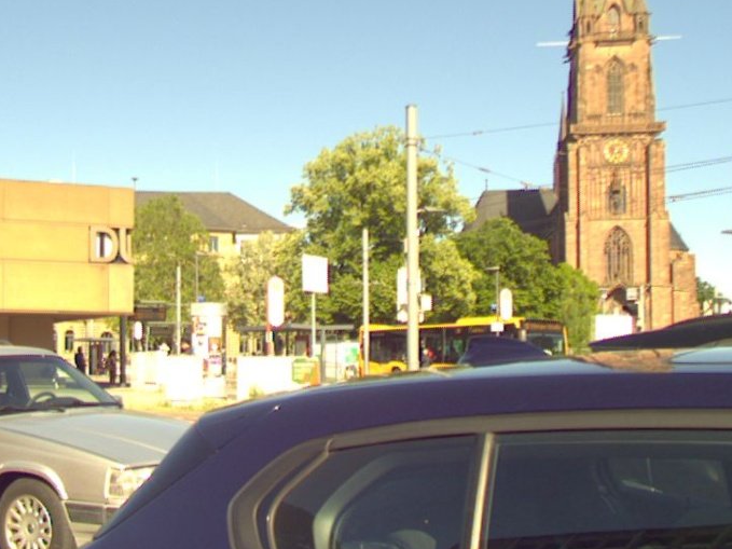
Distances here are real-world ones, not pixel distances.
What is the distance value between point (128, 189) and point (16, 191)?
14.3 ft

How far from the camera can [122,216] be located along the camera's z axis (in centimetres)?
3990

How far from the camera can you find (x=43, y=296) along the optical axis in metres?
38.0

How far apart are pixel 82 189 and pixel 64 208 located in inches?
41.3

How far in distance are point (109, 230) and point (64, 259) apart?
2.16 meters

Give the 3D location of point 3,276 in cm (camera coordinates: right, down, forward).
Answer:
(-1302, 1, 3726)

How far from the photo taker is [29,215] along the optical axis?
37943 mm

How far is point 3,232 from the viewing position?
37.4 meters

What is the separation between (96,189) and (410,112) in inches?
677

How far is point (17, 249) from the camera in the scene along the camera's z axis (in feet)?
123

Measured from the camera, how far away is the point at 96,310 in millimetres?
39057

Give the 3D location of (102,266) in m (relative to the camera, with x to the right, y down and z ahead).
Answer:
(-9.86, -0.33, 39.33)

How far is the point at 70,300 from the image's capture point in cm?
3848

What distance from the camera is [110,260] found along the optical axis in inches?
1555

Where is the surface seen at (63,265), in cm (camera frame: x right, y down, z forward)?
(-1117, -34, 3850)

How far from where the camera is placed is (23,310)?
37517 millimetres
